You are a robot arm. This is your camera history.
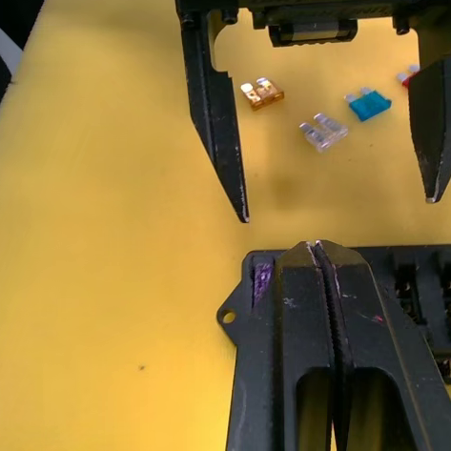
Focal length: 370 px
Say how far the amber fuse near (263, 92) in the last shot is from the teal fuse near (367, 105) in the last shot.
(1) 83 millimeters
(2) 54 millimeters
2
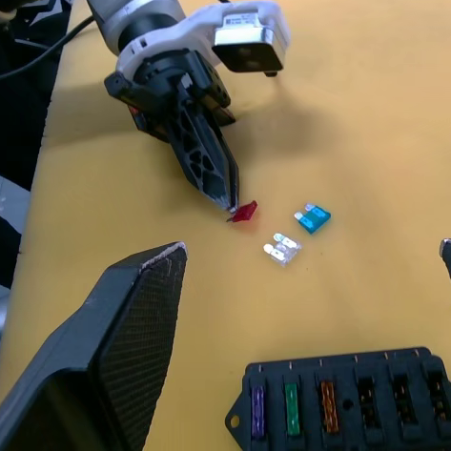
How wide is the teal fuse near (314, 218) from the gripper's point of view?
15 millimeters
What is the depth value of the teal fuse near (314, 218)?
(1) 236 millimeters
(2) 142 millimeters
1
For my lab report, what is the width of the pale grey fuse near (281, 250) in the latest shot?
16 millimeters
